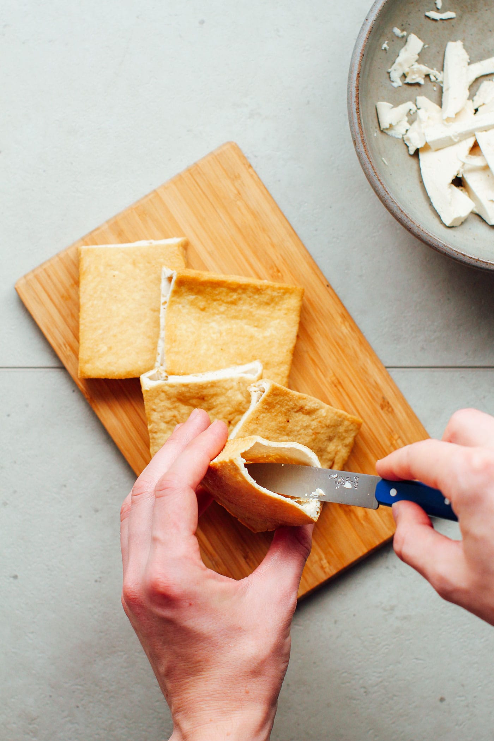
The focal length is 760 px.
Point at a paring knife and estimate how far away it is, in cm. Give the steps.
Location: (347, 487)
Opposite edges: (248, 470), (450, 503)
Apparent size = sqrt((450 - 248)**2 + (503 - 470)**2) = 205 px
Real size ~ 13.6 cm
Distance from the camera = focal length * real size / apparent size = 760 * 13.6 / 205 = 50.4 cm
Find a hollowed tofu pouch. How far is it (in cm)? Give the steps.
Location: (226, 323)
Opposite edges: (161, 320), (297, 327)
Apparent size = sqrt((297 - 161)**2 + (327 - 320)**2) = 136 px
Real size ~ 10.9 cm
Distance from the camera = focal length * real size / apparent size = 760 * 10.9 / 136 = 60.9 cm
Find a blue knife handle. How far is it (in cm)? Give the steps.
Location: (416, 495)
Opposite edges: (376, 486), (457, 517)
Apparent size = sqrt((457 - 376)**2 + (517 - 486)**2) = 87 px
Real size ~ 5.4 cm
Distance from the camera = focal length * real size / apparent size = 760 * 5.4 / 87 = 47.2 cm
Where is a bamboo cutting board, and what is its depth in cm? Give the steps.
Location: (319, 354)
Opposite edges: (145, 198), (375, 547)
Apparent size = sqrt((375 - 145)**2 + (547 - 198)**2) = 418 px
Real size ~ 34.8 cm
Distance from the camera = focal length * real size / apparent size = 760 * 34.8 / 418 = 63.3 cm
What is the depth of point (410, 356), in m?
0.654
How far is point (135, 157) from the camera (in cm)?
65.2
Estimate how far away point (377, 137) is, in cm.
60.2
